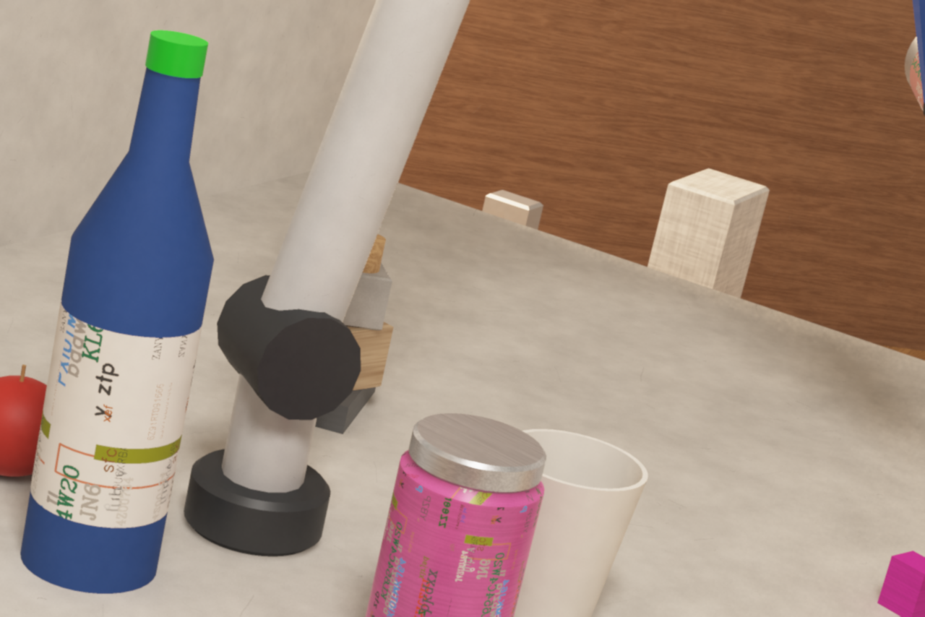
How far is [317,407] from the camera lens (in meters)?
1.155

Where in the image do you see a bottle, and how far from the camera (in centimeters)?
(125,349), 104.1 centimeters

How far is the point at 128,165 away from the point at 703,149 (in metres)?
3.533

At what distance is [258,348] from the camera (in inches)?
44.59

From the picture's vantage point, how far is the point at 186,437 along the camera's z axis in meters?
1.316

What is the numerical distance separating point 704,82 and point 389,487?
3.235 metres

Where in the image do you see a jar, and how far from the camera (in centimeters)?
[459, 520], 100.4 centimeters

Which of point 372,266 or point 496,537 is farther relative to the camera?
point 372,266

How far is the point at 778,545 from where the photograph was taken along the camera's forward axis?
1.358 meters

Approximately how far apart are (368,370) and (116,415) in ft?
1.230

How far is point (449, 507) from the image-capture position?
1003 millimetres

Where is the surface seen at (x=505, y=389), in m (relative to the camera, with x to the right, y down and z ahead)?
(0.033, 0.062, 1.537)

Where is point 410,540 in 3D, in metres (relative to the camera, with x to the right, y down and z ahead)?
(-0.026, 0.118, 1.018)

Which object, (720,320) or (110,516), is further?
(720,320)

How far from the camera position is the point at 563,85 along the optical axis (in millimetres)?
4357

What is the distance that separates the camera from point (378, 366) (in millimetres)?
1415

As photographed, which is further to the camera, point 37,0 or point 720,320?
point 720,320

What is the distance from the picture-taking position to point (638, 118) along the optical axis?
14.516 ft

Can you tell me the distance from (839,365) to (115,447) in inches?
35.24
